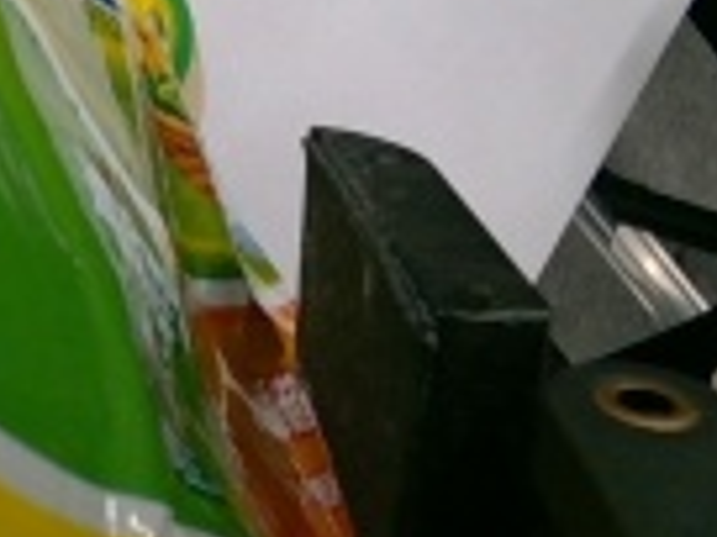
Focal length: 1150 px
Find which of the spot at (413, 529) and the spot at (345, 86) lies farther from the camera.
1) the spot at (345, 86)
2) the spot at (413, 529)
1
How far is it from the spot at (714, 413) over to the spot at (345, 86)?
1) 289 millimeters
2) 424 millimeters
1
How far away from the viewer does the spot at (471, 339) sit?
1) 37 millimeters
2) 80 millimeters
2
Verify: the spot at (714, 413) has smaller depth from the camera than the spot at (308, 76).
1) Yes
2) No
1
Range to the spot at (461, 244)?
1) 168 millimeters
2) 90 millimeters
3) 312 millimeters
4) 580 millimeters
2
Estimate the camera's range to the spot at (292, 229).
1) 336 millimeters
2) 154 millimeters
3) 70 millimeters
1
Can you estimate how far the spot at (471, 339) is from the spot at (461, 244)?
12 millimeters
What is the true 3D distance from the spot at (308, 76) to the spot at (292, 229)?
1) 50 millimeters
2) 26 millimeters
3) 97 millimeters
1
